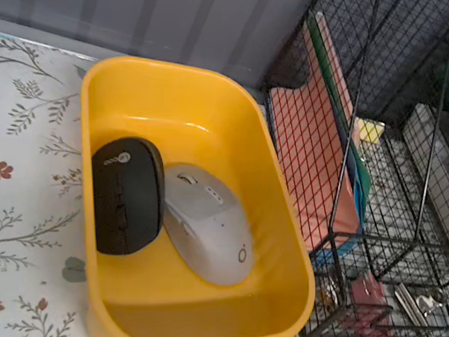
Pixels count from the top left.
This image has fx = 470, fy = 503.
> Distance between the pale grey mouse at (212,227) and the storage box at (192,316) please
In centimeters, please.
6.4cm
> Can you estimate how long the black mouse at (125,198) is? In centimeters, please.
8.7cm
> What does the black mouse at (125,198) measure across? In centimeters, please.
5.3cm
